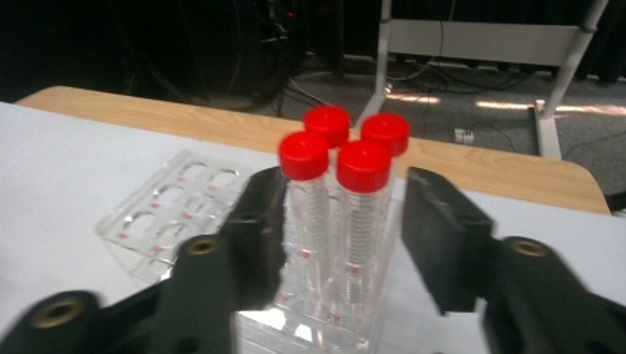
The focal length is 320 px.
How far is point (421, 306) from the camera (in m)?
0.20
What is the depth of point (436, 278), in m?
0.08
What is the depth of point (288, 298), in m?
0.15
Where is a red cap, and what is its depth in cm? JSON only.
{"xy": [363, 161], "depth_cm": 12.0}
